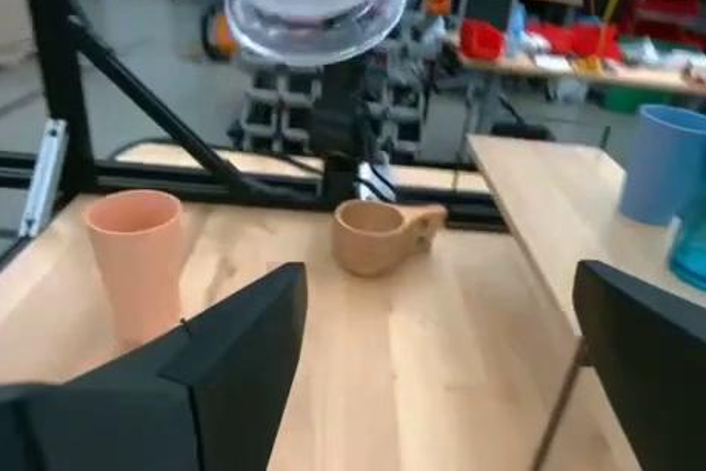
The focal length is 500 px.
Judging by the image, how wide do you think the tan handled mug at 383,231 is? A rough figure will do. Approx. 8 centimeters.
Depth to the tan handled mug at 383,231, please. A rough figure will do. Approx. 63 centimeters.
